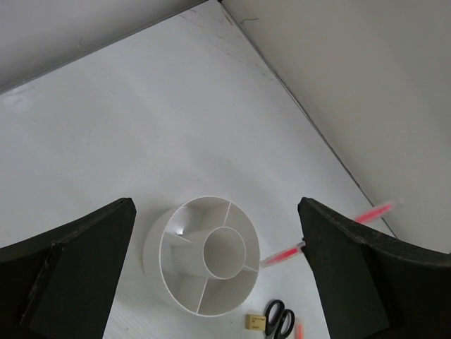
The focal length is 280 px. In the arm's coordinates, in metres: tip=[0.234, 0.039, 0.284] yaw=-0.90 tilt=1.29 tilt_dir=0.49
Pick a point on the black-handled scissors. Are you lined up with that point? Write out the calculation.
Black-handled scissors: pixel (275, 324)
Where the gripper would land, going straight down: (113, 244)
Gap right in the image ≈ 0.282 m
Gap up in the image ≈ -0.123 m
Image right, in the arm's axes = (cos(yaw), sin(yaw)) = (cos(-0.90), sin(-0.90)) = (0.622, -0.783)
Image up, in the arm's axes = (-sin(yaw), cos(yaw)) = (0.783, 0.622)
Move = gap right × image right + gap up × image up = 0.282 × (0.622, -0.783) + (-0.123) × (0.783, 0.622) = (0.079, -0.297) m
New position = tip + move = (0.234, 0.039) + (0.079, -0.297) = (0.313, -0.258) m
Length of the move = √(0.079² + (-0.297)²) = 0.307 m
Lined up (within 0.02 m)? 0.307 ≥ 0.02, so no
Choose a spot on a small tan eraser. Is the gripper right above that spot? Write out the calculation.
Small tan eraser: pixel (256, 323)
Where the gripper would land, going straight down: (113, 244)
Gap right in the image ≈ 0.235 m
Gap up in the image ≈ -0.115 m
Image right, in the arm's axes = (cos(yaw), sin(yaw)) = (cos(-0.90), sin(-0.90)) = (0.622, -0.783)
Image up, in the arm's axes = (-sin(yaw), cos(yaw)) = (0.783, 0.622)
Move = gap right × image right + gap up × image up = 0.235 × (0.622, -0.783) + (-0.115) × (0.783, 0.622) = (0.056, -0.256) m
New position = tip + move = (0.234, 0.039) + (0.056, -0.256) = (0.290, -0.217) m
Length of the move = √(0.056² + (-0.256)²) = 0.262 m
Lined up (within 0.02 m)? 0.262 ≥ 0.02, so no
